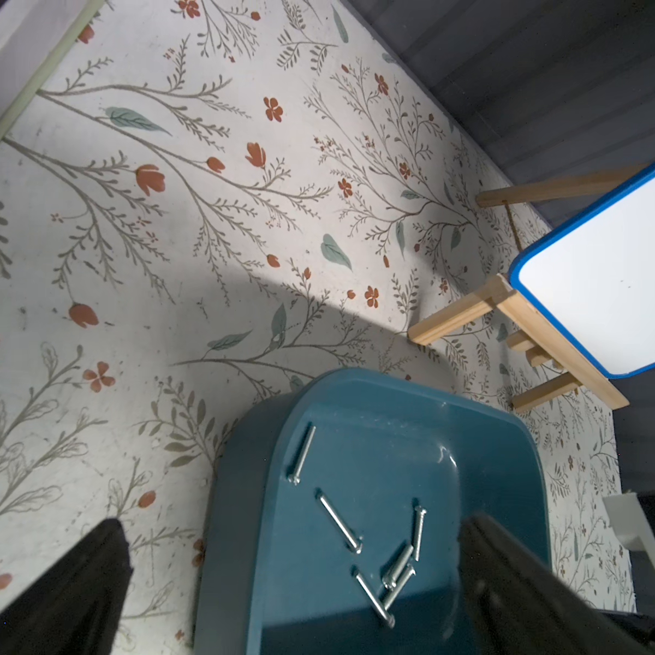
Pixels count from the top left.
In the wrist view, the vertical jog that puts the tool tip in line with the thin screw seen at (354, 542) is 5 in down.
The left/right gap between the gripper fingers and the longer screw seen at (420, 512) measures 4 in to the right.
In the gripper's forward direction, the gap from the tips to the longer screw seen at (420, 512) measures 4 in.
